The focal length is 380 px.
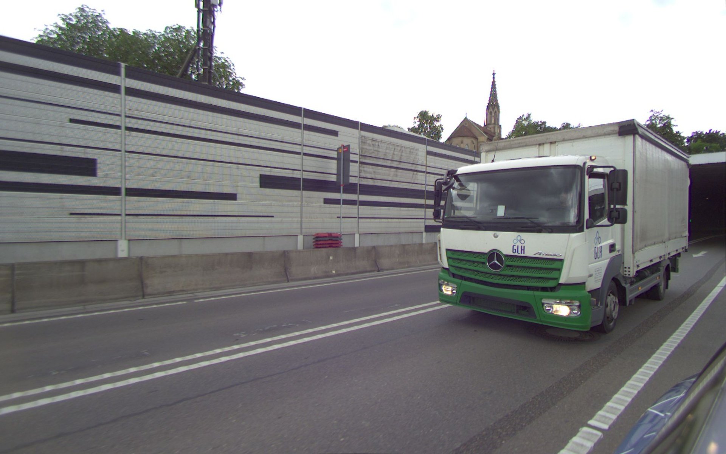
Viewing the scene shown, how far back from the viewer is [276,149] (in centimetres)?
1156

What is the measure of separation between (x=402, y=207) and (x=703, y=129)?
3231 inches

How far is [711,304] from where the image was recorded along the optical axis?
278 inches

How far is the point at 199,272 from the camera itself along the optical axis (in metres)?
8.80

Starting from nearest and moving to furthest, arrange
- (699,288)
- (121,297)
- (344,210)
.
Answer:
(121,297)
(699,288)
(344,210)

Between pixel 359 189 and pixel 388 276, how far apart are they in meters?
4.10

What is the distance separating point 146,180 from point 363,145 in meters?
7.42

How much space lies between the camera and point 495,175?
5.96 meters

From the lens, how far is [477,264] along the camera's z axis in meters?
5.76

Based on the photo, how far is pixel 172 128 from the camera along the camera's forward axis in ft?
31.5

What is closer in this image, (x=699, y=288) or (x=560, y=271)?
(x=560, y=271)

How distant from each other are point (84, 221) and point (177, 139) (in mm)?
2808

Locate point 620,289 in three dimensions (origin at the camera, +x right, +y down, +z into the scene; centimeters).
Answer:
(389, 96, 557)

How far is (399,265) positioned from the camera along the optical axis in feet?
43.4

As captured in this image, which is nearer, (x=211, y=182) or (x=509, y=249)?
(x=509, y=249)

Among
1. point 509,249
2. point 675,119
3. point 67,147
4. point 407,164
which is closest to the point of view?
point 509,249

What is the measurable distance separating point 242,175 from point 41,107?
4.57 metres

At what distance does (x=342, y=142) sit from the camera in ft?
41.0

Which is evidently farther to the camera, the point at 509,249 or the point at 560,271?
the point at 509,249

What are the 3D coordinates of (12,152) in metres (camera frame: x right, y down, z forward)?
(-7.02, -1.37, 7.63)

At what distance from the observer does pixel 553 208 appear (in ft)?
17.1

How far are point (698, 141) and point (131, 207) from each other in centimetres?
8646

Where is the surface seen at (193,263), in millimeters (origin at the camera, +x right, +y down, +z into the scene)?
(-3821, 913, 8737)
